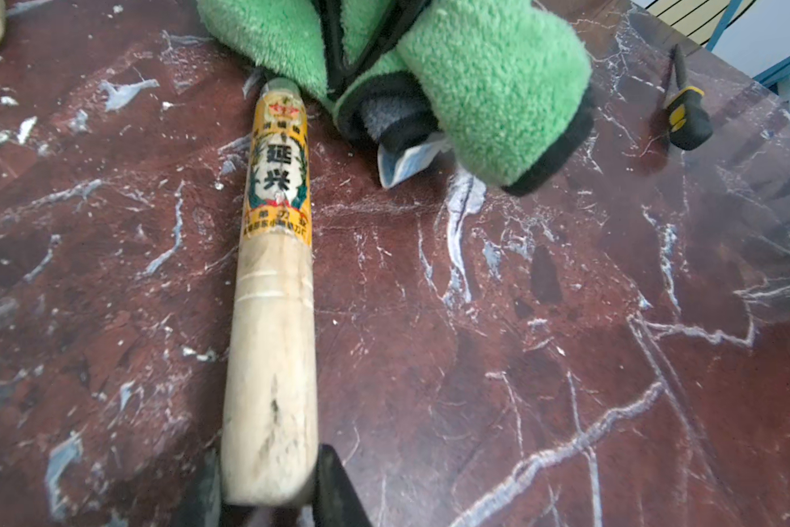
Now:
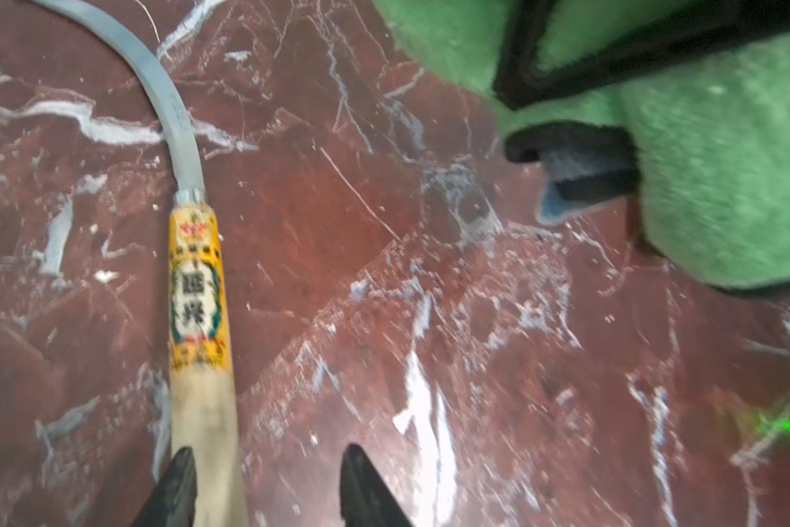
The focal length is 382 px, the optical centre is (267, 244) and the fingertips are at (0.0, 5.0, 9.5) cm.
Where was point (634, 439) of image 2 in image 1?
[644, 242]
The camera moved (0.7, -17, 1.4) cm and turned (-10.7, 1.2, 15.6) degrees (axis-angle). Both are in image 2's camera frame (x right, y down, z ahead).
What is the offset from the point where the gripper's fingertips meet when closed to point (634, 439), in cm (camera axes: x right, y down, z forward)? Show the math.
Match in image 1: (644, 242)
Lens distortion: small
With the camera's turn undone = (644, 242) rotated by (10.7, -1.2, -15.6) degrees = (620, 68)
Shift in y = 68 - 439 = -371 px
Pixels from centre = 68 - 244 = -176 px
Depth = (focal length · move down - pixels from centre · move ahead) / shift = (382 · (-17) - (-176) · 1.4) / (-371) = (-6494 - (-246.4)) / (-371) = -6247.6 / (-371) = 16.8 cm
Right of the camera ≈ 16.2 cm
Down from the camera ≈ 8.1 cm
From the fingertips = (right, down, depth) - fingertips = (16.2, 8.1, 16.8) - (0.0, 5.0, 9.5) = (16.2, 3.1, 7.3) cm
Between the fingers? no
